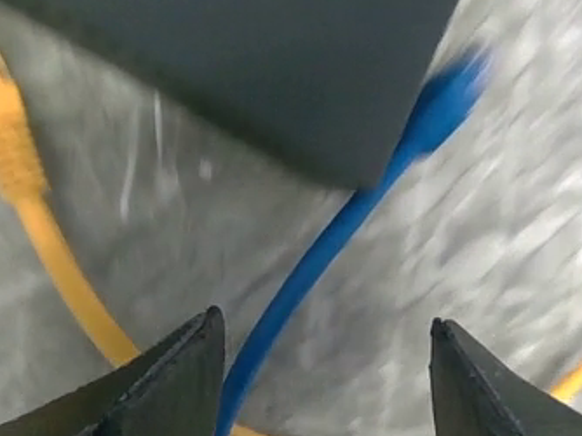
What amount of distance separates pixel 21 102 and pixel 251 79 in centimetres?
4.9

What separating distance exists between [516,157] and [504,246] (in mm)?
28

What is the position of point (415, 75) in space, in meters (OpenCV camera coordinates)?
(0.030, -0.034, 0.161)

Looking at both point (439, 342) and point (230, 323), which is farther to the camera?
point (230, 323)

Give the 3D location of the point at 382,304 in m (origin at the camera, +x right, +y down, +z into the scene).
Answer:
(0.026, 0.025, 0.193)

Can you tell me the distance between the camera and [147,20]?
0.14 meters

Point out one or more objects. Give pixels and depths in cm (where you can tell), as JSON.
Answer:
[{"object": "blue plug", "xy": [445, 107], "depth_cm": 18.1}, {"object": "blue cable", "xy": [321, 262]}]

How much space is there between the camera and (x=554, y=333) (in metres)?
0.23

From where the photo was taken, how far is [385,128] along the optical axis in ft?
0.52

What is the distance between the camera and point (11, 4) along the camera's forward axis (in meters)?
0.15

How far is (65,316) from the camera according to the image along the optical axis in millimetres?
156

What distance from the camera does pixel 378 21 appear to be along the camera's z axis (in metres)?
0.16

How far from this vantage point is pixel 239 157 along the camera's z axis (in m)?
0.17

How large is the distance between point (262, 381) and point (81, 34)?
9.4 centimetres

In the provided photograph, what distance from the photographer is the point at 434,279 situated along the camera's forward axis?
7.92 inches

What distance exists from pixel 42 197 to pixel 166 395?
2.49 inches

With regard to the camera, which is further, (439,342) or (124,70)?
(124,70)

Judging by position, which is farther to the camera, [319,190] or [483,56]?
[483,56]
